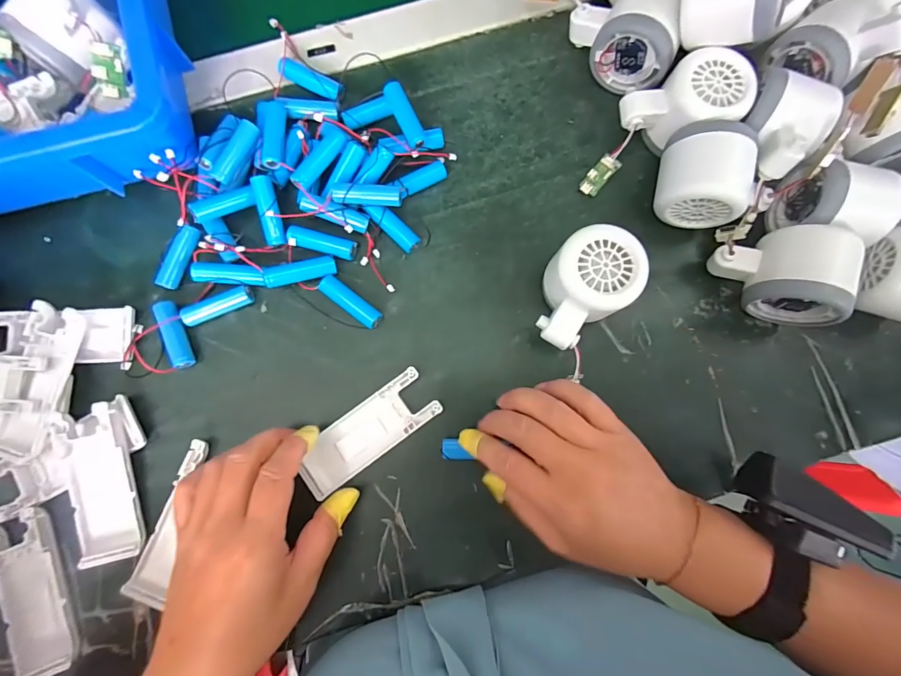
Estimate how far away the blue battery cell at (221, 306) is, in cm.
29.5
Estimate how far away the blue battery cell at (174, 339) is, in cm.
28.9
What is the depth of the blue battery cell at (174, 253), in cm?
29.5
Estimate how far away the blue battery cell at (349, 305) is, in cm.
29.7
